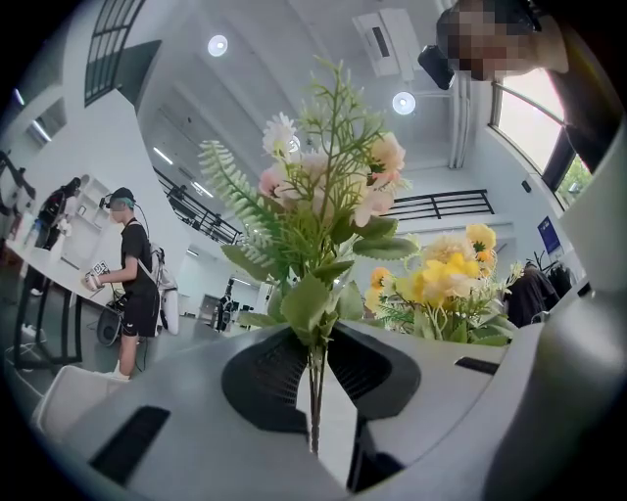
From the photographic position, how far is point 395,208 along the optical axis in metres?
3.147

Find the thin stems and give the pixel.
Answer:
(315,391)

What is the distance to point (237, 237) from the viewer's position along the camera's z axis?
209.69 inches
